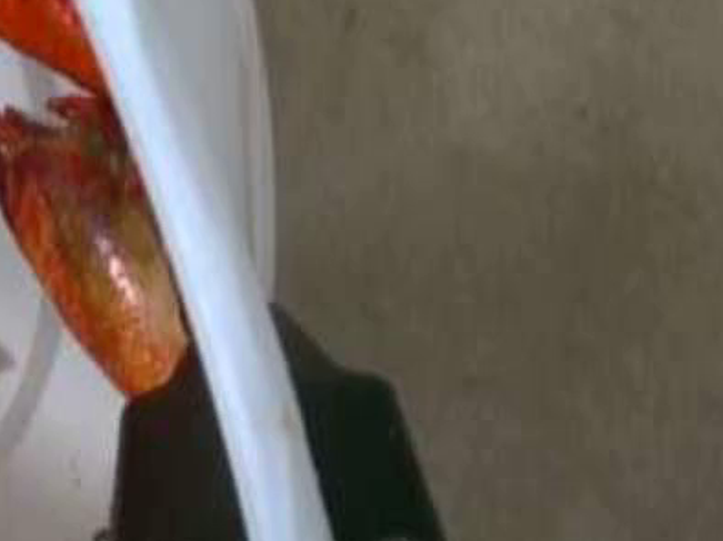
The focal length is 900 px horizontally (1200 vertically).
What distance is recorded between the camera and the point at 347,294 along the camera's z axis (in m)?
0.840

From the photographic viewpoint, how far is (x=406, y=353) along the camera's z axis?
847mm

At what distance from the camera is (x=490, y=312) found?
0.828m

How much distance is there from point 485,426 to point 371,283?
5.60 inches

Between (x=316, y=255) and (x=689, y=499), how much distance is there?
35.6 cm

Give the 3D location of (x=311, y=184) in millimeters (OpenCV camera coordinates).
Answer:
(-49, -57, 818)

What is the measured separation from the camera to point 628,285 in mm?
807

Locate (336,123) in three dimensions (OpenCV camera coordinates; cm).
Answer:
(-2.5, -9.5, 80.2)

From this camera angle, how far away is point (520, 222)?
2.638 feet

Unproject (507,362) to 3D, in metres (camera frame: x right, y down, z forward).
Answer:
(0.122, 0.062, 0.837)

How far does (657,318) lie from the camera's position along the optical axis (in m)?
0.810

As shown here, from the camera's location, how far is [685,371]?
81.9cm

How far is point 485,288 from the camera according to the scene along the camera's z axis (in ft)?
2.699

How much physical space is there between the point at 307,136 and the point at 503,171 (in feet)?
0.547

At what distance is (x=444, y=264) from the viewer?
2.695 feet

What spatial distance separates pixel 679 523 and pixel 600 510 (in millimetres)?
63
